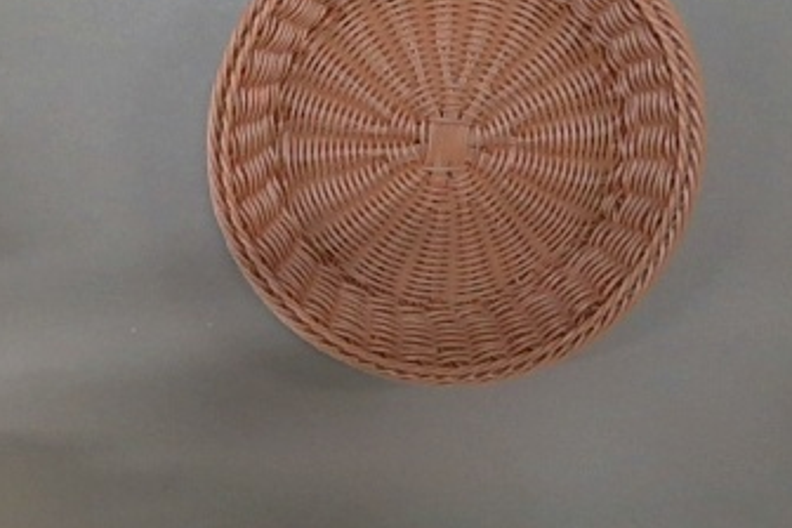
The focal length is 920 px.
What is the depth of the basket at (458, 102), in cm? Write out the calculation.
Actual span ~ 28.9 cm
Edge pixels: (208, 135), (701, 135)
Span in pixels = 701 - 208 = 493 px
Depth = focal length * actual span / span in pixels = 920 * 28.9 / 493 = 53.9 cm
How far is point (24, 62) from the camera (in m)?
0.59
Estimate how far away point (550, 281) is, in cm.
59.1
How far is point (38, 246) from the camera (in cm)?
62.0
